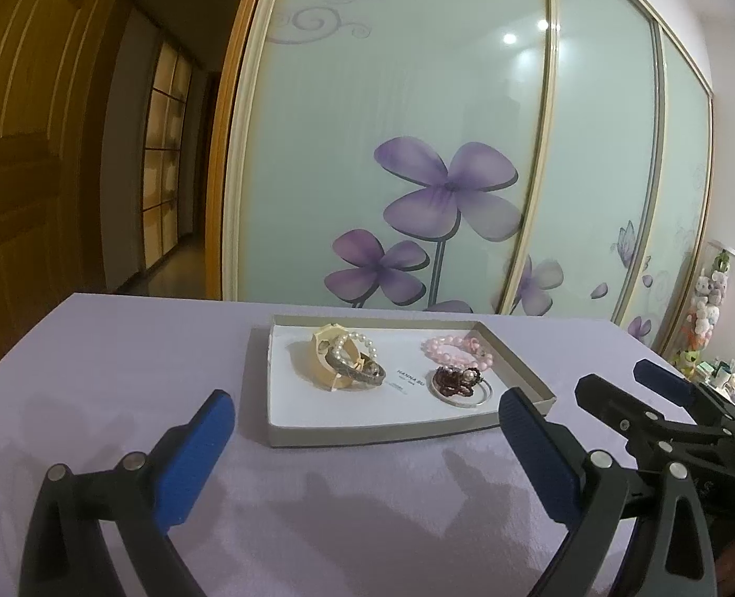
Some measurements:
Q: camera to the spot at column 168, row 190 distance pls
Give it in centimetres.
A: roughly 257.7 centimetres
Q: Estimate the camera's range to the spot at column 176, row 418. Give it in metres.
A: roughly 0.234 metres
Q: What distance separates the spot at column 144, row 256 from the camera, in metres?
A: roughly 2.181 metres
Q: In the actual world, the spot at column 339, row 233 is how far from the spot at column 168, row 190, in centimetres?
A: roughly 273.4 centimetres
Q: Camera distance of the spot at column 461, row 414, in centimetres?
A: roughly 30.5 centimetres
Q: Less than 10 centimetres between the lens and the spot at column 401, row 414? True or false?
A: false
